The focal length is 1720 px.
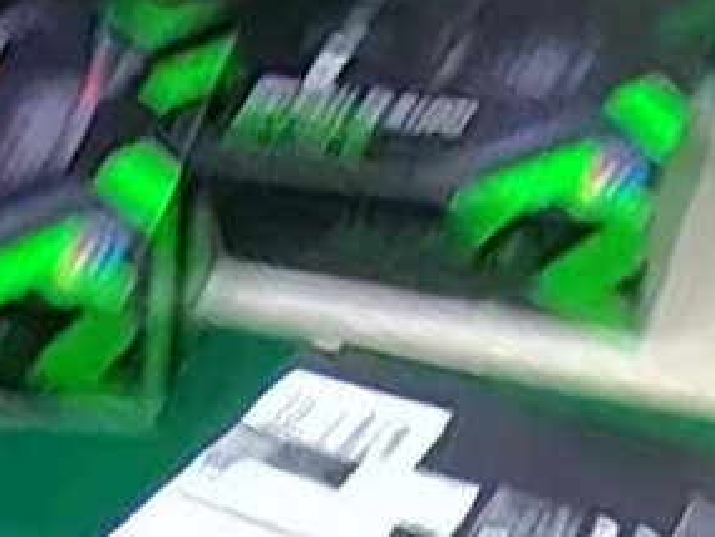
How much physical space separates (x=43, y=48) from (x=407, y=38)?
0.435ft

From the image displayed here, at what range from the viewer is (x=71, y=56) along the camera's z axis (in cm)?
63.5

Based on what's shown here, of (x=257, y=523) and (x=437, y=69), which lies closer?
(x=257, y=523)

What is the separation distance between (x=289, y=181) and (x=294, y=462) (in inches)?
8.91

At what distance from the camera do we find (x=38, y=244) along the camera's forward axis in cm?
55.7

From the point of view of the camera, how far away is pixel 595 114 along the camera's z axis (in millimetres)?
579

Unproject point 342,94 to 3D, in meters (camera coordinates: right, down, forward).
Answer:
(-0.005, -0.061, 0.606)

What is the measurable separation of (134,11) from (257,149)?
10.4 centimetres

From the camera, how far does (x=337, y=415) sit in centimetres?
37.9

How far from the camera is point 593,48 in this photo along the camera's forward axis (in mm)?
610

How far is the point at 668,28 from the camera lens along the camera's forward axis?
622 mm

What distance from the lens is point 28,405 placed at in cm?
57.6

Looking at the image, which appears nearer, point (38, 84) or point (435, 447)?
point (435, 447)

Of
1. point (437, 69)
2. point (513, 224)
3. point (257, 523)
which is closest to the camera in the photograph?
point (257, 523)

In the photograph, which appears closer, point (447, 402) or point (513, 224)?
point (447, 402)

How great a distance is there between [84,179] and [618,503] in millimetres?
285

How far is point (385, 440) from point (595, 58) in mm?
271

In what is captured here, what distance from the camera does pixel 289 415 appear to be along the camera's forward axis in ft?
1.238

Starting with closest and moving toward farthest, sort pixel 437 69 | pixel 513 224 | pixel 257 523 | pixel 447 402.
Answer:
pixel 257 523
pixel 447 402
pixel 513 224
pixel 437 69

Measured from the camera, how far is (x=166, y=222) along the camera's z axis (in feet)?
1.841

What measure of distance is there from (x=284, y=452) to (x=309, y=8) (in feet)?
1.008

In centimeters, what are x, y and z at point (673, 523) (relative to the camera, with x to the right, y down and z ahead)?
(6.4, 5.2, 34.6)

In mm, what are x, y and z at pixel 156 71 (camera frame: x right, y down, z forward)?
(-71, -70, 626)
